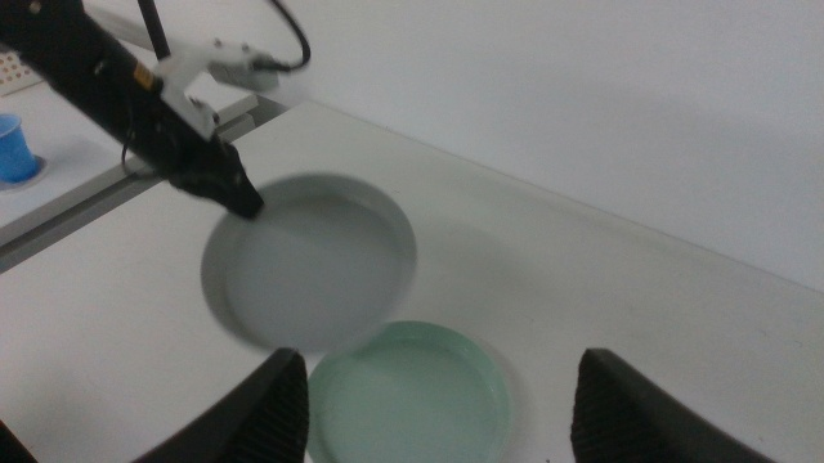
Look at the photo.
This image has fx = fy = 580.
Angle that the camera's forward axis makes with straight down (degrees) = 49 deg
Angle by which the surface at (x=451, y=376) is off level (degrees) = 1 deg
